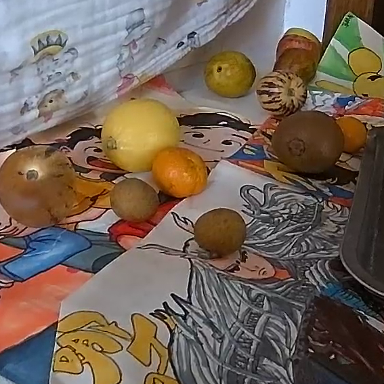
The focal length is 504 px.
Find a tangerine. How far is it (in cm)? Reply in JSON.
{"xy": [181, 172], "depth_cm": 33.7}
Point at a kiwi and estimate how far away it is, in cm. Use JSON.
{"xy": [307, 141], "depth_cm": 36.9}
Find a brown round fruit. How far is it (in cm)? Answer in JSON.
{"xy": [37, 185], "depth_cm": 28.7}
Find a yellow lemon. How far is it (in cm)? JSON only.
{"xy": [138, 135], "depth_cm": 34.9}
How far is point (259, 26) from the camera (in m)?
0.685
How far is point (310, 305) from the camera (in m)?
0.248
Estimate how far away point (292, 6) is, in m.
0.736
